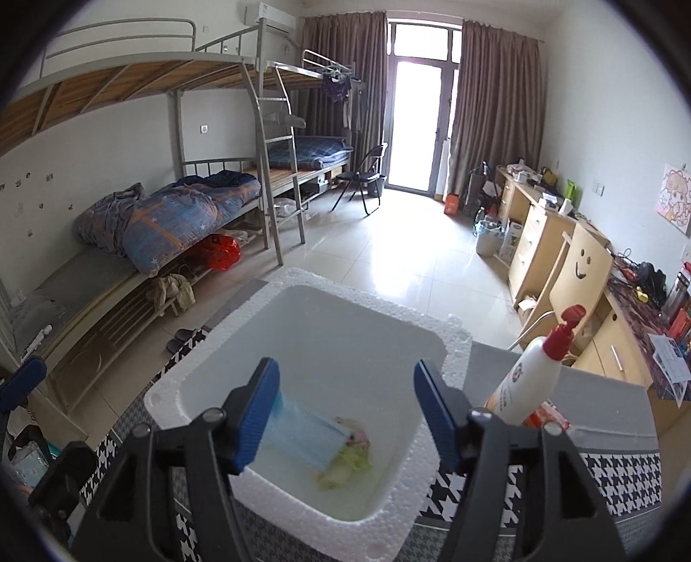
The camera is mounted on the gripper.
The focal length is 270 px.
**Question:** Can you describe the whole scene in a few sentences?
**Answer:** A white foam box holding a light blue face mask and a crumpled yellowish item sits on a patterned table, with a gripper's blue-tipped fingers in front of it. Behind it is a dorm-like room with metal bunk beds on the left and wooden desks on the right. Brown curtains flank a bright glass door at the far end.

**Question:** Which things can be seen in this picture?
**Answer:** There is a foam box, a face mask, a white bottle with a red pump, bunk beds, quilts, desks, chairs, curtains and a glass door.

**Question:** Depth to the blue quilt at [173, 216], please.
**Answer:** 0.99 m

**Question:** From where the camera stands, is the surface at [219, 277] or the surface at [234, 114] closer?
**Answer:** the surface at [219, 277]

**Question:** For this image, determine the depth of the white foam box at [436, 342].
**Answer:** 0.19 m

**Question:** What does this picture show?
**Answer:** It shows a gripper held over an open white foam box on a table in a room with bunk beds and desks.

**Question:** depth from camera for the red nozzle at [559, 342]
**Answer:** 0.18 m

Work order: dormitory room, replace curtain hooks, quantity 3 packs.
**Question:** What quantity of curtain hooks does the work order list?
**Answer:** The work order lists 3 packs of curtain hooks.

